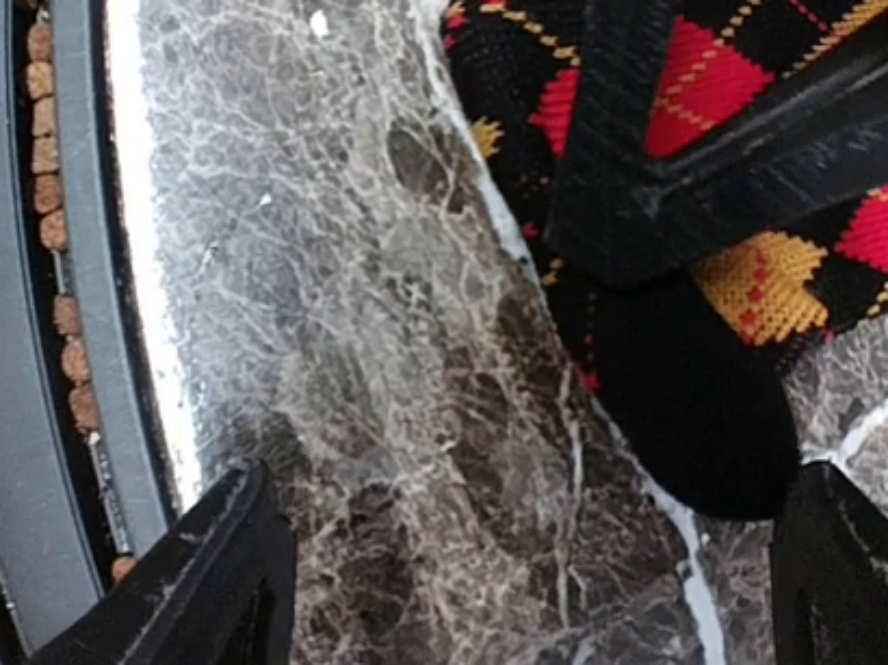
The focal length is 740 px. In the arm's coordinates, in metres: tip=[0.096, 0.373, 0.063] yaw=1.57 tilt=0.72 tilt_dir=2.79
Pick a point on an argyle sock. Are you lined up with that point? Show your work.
Argyle sock: at (683, 358)
Spot straight below the gripper: (450, 430)
Gap right in the picture: about 0.029 m
Gap up in the picture: about 0.016 m
Picture right, in the arm's axes = (cos(yaw), sin(yaw)) = (cos(1.57), sin(1.57)) = (0.001, 1.000)
Picture up, in the arm's axes = (-sin(yaw), cos(yaw)) = (-1.000, 0.001)
Move = gap right * picture right + gap up * picture up = 0.029 * (0.001, 1.000) + 0.016 * (-1.000, 0.001) = (-0.016, 0.029) m
Goal = tip + move = (0.096, 0.373) + (-0.016, 0.029) = (0.080, 0.402) m
Distance to move = sqrt((-0.016)^2 + 0.029^2) = 0.033 m
Lined up (within 0.02 m)? 0.033 >= 0.02, so no
